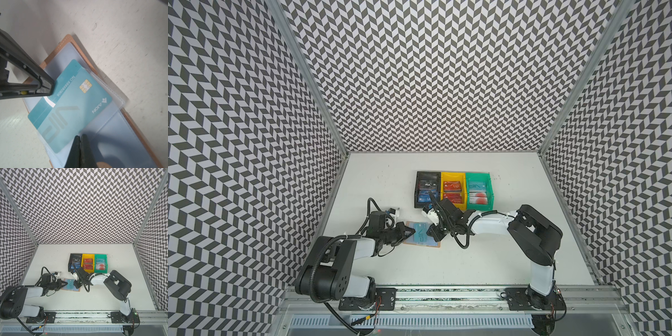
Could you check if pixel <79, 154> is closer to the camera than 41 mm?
no
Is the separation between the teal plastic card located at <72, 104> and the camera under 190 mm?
yes
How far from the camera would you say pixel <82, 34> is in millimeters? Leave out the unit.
109
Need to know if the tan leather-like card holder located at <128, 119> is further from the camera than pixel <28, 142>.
no
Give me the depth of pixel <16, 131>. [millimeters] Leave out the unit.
128
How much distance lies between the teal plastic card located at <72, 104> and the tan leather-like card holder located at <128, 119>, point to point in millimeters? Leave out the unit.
51
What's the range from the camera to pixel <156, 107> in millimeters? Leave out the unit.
84
